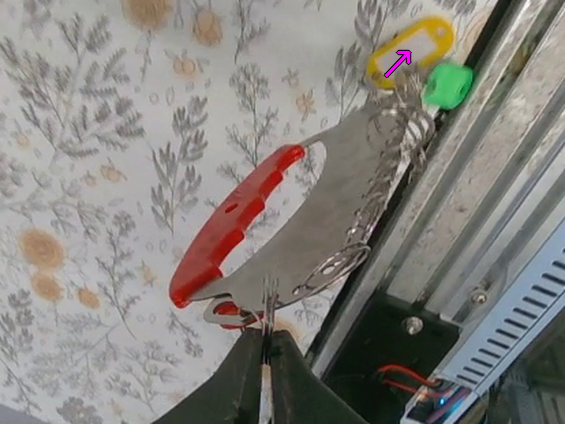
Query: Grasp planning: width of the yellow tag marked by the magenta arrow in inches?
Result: 1.0 inches
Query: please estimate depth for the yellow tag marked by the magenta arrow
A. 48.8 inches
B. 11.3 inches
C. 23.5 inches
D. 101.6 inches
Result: B.
